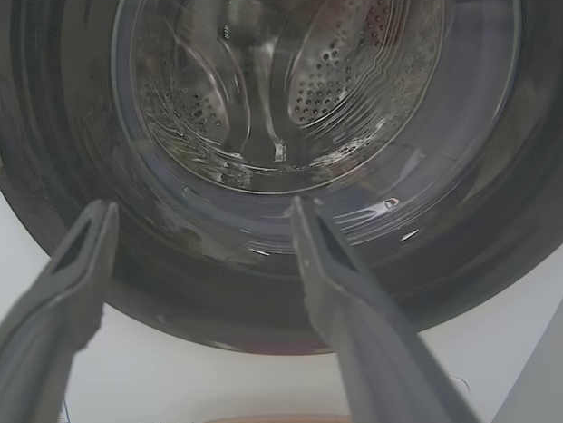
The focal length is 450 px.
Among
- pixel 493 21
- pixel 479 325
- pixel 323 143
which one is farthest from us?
pixel 479 325

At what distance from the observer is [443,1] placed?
1.161 ft

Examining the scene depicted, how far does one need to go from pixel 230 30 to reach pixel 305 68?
0.074m

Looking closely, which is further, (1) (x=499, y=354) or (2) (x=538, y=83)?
(1) (x=499, y=354)

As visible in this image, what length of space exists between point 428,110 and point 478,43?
6.7cm

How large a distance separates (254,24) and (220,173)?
0.136 metres

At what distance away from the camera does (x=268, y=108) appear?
0.397 metres

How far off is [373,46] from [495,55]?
0.299ft

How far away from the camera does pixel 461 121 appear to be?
397 millimetres

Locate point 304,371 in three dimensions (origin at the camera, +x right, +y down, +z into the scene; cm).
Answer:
(2.3, 17.5, 50.8)

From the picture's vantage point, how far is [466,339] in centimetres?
52.4

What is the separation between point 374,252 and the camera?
16.63 inches

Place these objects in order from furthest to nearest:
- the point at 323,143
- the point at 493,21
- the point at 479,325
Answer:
the point at 479,325 > the point at 323,143 > the point at 493,21

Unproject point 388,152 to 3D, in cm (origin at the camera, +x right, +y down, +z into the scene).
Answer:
(9.8, -5.6, 43.5)

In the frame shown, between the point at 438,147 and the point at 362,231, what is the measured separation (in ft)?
0.328

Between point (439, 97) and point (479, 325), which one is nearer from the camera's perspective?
point (439, 97)

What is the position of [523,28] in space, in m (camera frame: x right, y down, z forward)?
(0.172, -0.132, 0.337)

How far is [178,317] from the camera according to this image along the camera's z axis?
0.390 metres

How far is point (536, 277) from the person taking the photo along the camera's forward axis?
48.9 cm

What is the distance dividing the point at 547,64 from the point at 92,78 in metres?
0.332

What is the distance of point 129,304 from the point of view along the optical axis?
14.66 inches

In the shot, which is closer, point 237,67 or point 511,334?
point 237,67

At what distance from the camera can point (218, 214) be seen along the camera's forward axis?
1.351 ft
